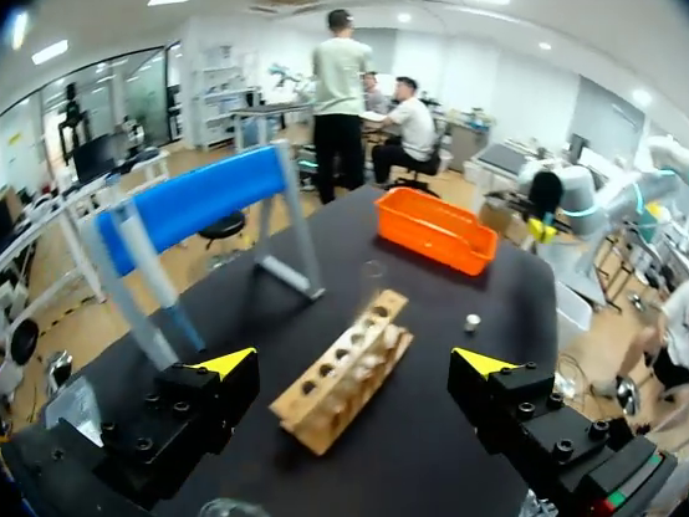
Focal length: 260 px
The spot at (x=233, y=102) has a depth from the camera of 149.4 in.
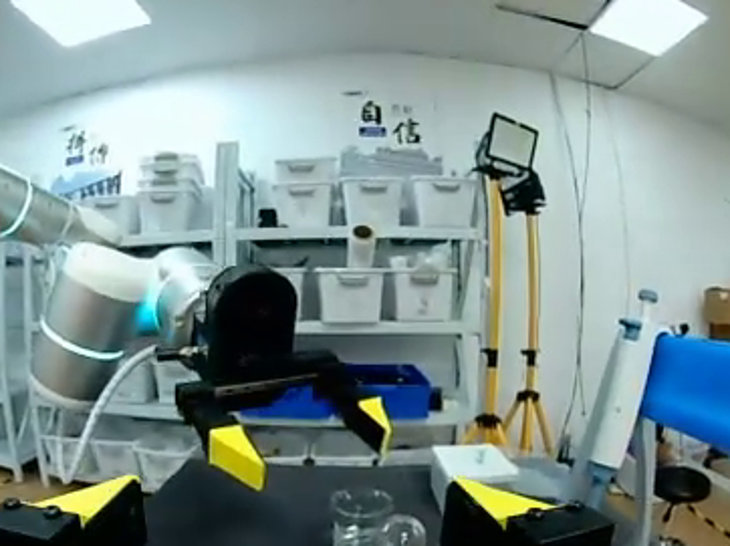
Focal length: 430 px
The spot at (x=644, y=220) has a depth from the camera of 99.3 in.
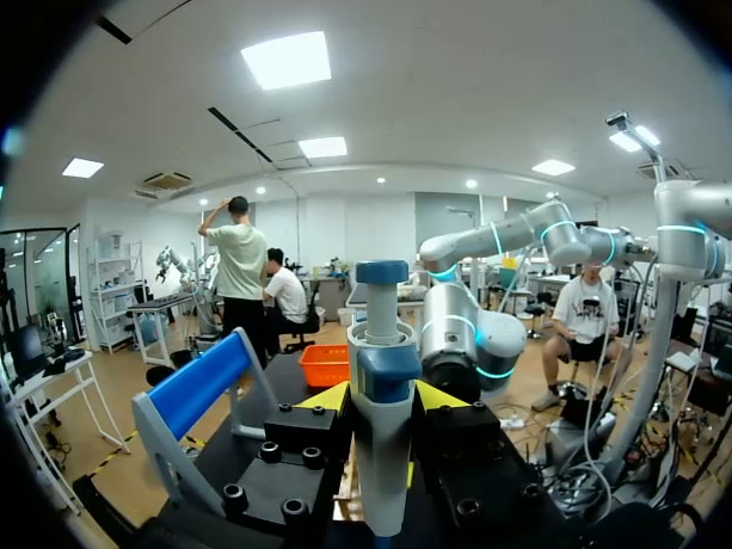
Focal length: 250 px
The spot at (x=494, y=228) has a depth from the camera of 26.7 in.
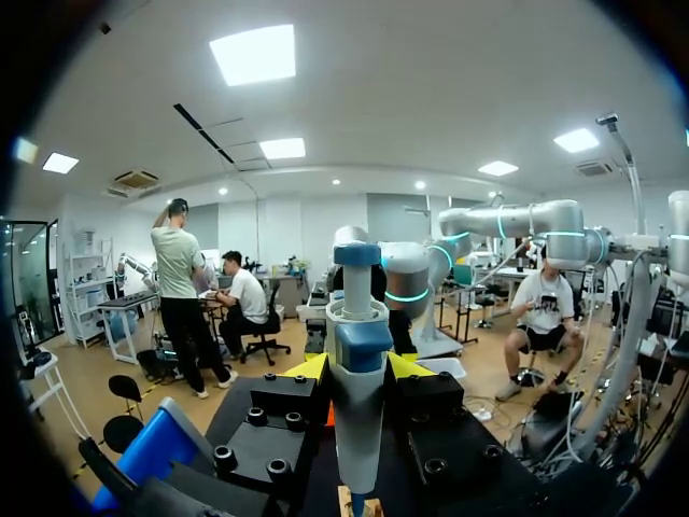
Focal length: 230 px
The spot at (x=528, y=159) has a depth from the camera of 106.5 in.
